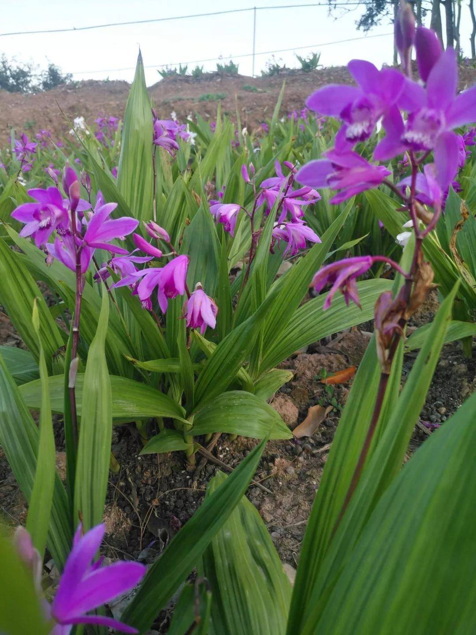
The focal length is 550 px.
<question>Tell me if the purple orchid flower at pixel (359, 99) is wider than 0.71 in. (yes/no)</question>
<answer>yes</answer>
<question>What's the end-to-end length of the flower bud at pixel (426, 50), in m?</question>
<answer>around 0.022 m</answer>
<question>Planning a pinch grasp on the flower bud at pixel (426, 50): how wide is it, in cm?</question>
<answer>around 1.1 cm</answer>
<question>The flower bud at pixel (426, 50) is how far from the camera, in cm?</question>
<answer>around 22.7 cm</answer>
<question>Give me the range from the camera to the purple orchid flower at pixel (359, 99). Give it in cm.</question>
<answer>around 22.5 cm</answer>
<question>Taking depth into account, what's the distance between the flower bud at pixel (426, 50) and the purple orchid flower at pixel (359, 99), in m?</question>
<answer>around 0.035 m</answer>
